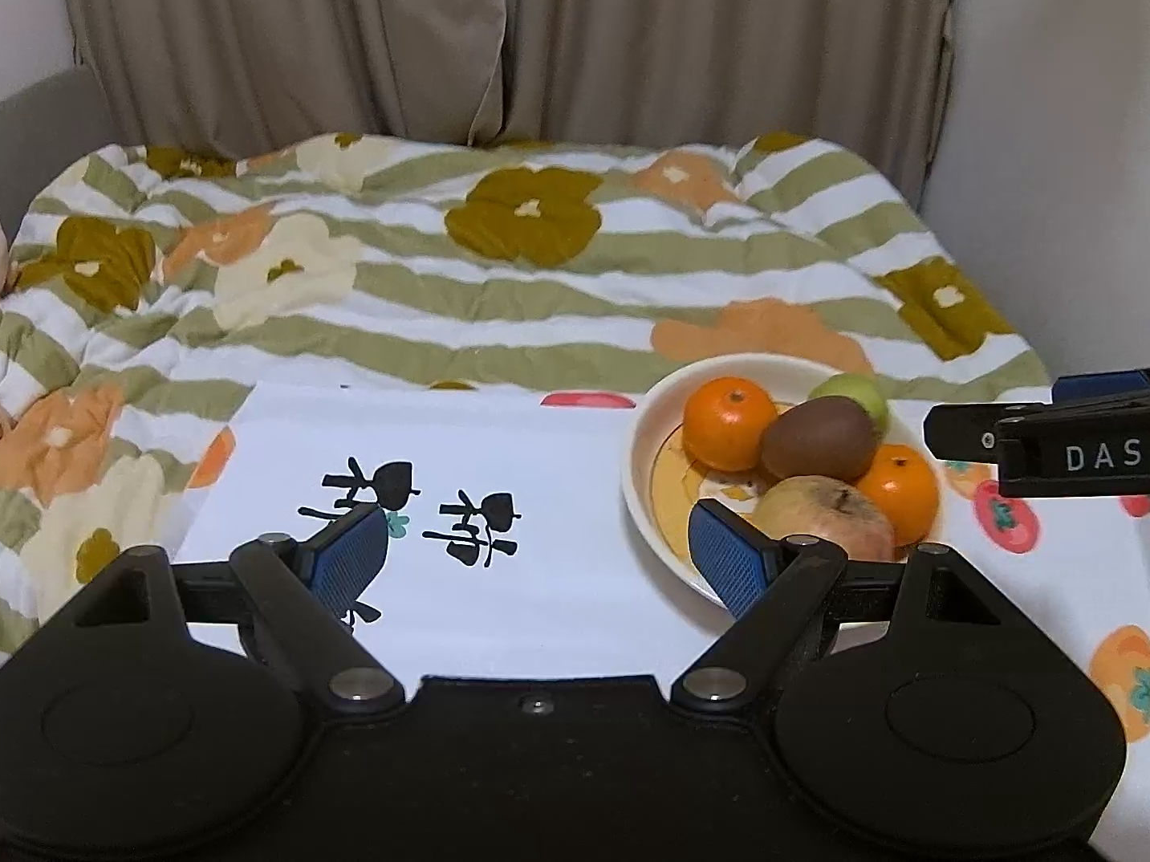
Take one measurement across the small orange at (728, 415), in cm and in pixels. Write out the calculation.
True span ~ 5.5 cm
Opposite edges: (708, 467), (743, 379)
Span in the image = sqrt((743 - 708)**2 + (467 - 379)**2) = 95 px
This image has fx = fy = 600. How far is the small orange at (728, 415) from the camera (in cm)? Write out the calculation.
Depth = focal length * true span / span in the image = 600 * 5.5 / 95 = 34.7 cm
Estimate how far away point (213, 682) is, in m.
0.056
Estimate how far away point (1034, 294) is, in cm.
84.5
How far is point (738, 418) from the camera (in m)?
0.323
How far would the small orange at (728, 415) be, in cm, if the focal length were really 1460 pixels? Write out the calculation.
Depth = focal length * true span / span in the image = 1460 * 5.5 / 95 = 84.5 cm
